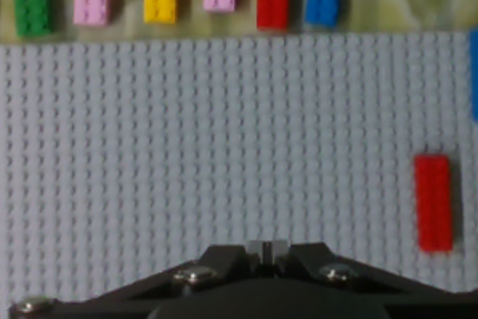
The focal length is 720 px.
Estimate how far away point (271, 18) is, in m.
0.371
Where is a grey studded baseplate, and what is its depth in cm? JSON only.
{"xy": [12, 172], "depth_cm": 37.3}
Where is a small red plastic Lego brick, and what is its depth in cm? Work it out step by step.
Position in the image: (432, 167)
Opposite edges: (431, 155), (435, 251)
Size in the image = √((435 − 431)² + (251 − 155)²) = 96 px
True size ≈ 4.8 cm
Distance = focal length × true size ÷ size in the image = 720 × 4.8 ÷ 96 = 36.0 cm
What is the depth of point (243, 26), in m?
0.380
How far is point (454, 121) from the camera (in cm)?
37.8
